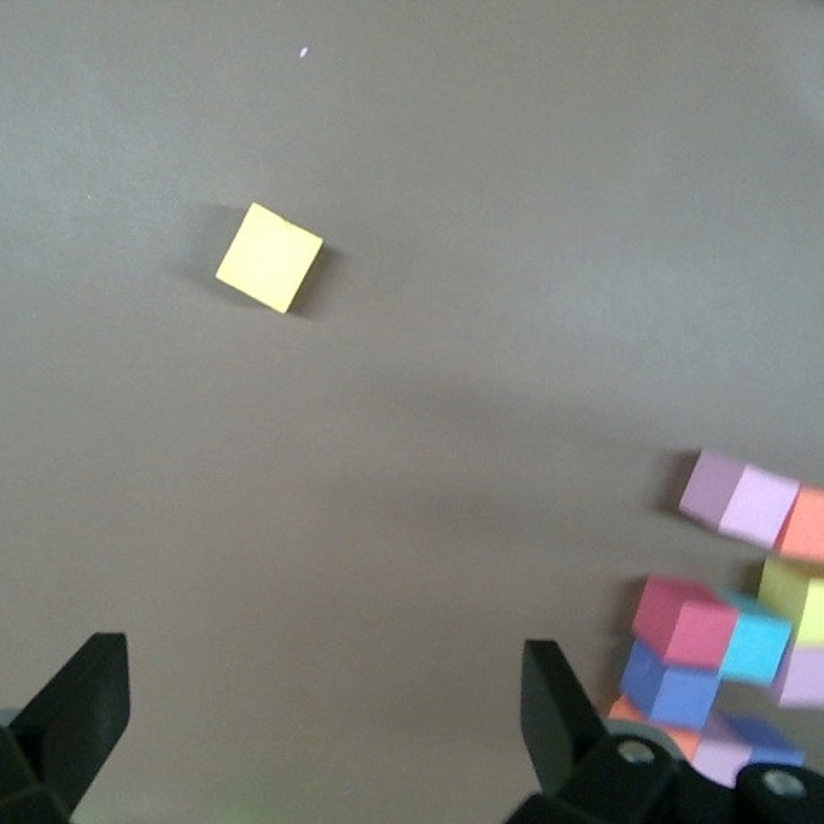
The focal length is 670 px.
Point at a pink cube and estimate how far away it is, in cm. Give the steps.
Pixel: (733, 496)
Endpoints: (725, 534), (750, 465)
Size in pixels = √((750 - 725)² + (534 - 465)²) = 73 px
True size ≈ 6.6 cm
Depth = focal length · true size / size in pixels = 670 · 6.6 / 73 = 60.6 cm
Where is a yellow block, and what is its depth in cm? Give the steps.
Pixel: (272, 251)
Endpoints: (250, 294), (287, 222)
Size in pixels = √((287 - 250)² + (294 - 222)²) = 81 px
True size ≈ 6.1 cm
Depth = focal length · true size / size in pixels = 670 · 6.1 / 81 = 50.5 cm
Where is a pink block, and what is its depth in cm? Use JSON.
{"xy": [683, 621], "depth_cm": 61.3}
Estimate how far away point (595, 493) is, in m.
0.640
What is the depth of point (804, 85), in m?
0.583
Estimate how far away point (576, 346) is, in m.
0.608
